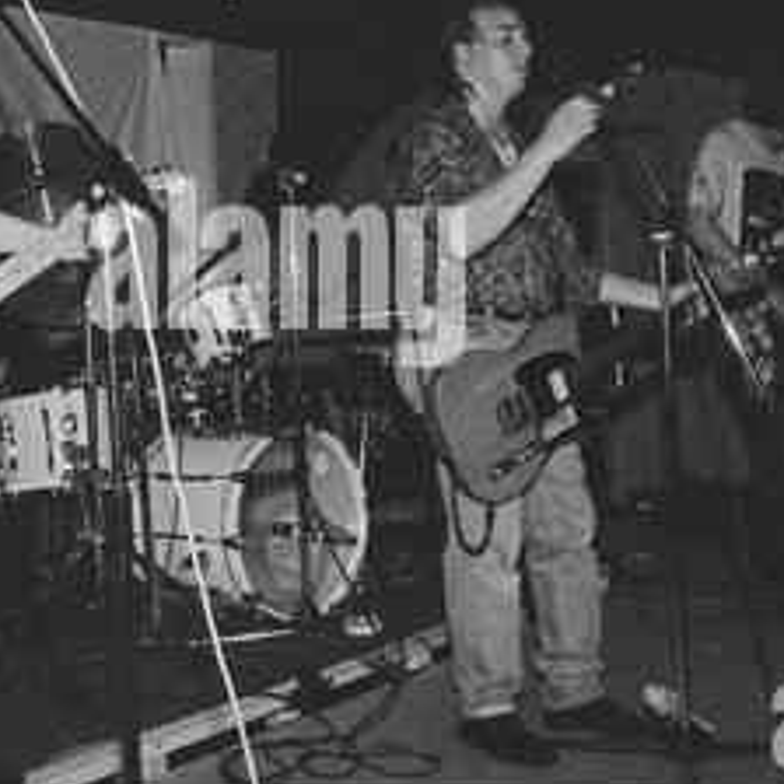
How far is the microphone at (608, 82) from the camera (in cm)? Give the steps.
Edge pixels: (580, 96), (645, 64)
Real span across the line of sight ~ 16.5 cm
Span in pixels = sqrt((645 - 580)**2 + (96 - 64)**2) = 72 px
Focal length ~ 1220 px
Depth = focal length * real span / span in pixels = 1220 * 16.5 / 72 = 279.6 cm
